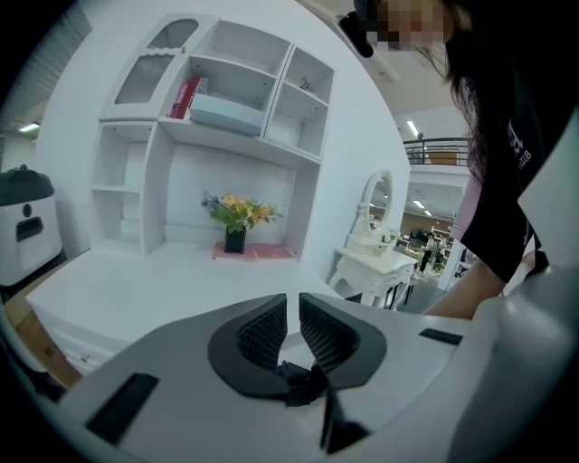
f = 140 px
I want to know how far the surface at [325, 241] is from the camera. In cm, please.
108.0
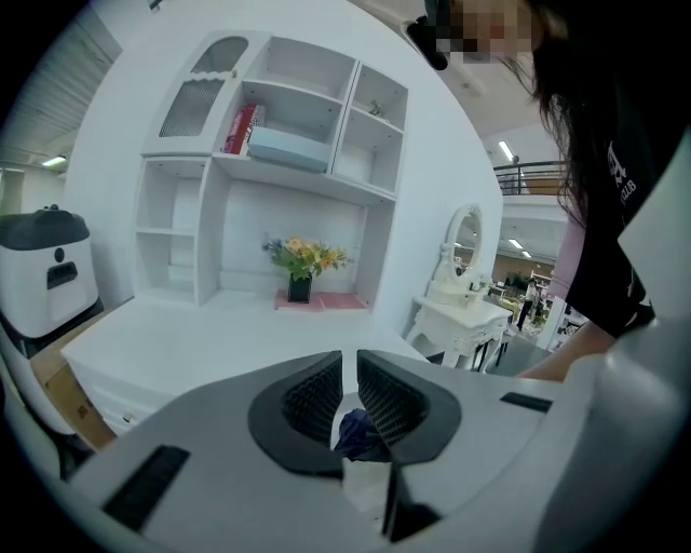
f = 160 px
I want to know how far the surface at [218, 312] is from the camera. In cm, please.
45.8
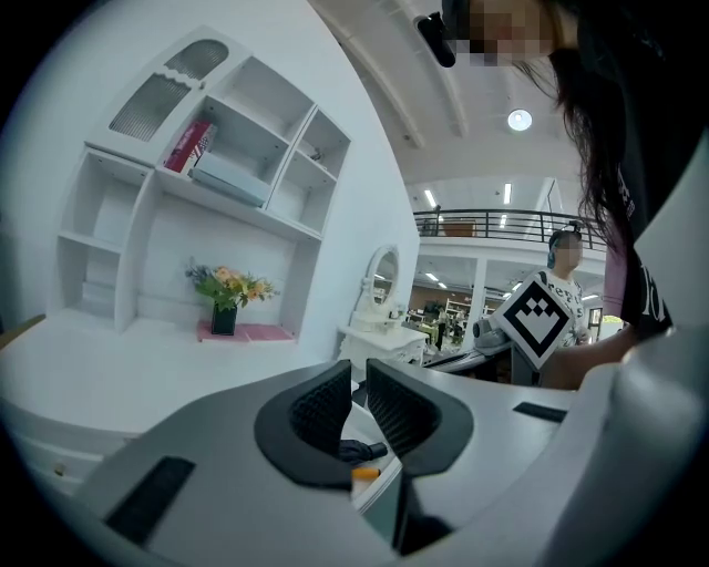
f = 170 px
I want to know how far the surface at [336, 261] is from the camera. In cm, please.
117.7
